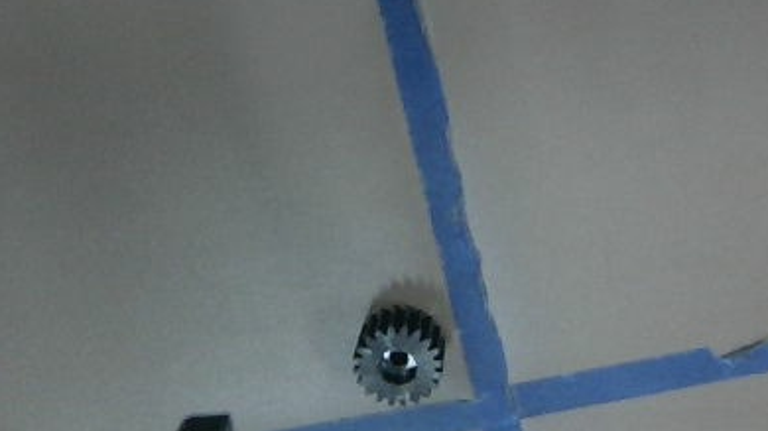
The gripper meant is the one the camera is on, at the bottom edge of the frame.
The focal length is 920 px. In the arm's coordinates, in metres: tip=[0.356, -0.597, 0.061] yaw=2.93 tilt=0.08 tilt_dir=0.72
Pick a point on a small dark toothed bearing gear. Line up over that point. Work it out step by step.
Small dark toothed bearing gear: pixel (398, 361)
Spot straight below the gripper: (501, 289)
Gap right in the picture ~ -0.026 m
Gap up in the picture ~ -0.017 m
Picture right, in the arm's axes = (cos(yaw), sin(yaw)) = (cos(2.93), sin(2.93)) = (-0.978, 0.210)
Picture up, in the arm's axes = (-sin(yaw), cos(yaw)) = (-0.210, -0.978)
Move = gap right * picture right + gap up * picture up = -0.026 * (-0.978, 0.210) + (-0.017) * (-0.210, -0.978) = (0.029, 0.011) m
New position = tip + move = (0.356, -0.597) + (0.029, 0.011) = (0.385, -0.586) m
Distance to move = sqrt(0.029**2 + 0.011**2) = 0.031 m
Lined up already (within 0.02 m)? 0.031 >= 0.02, so no
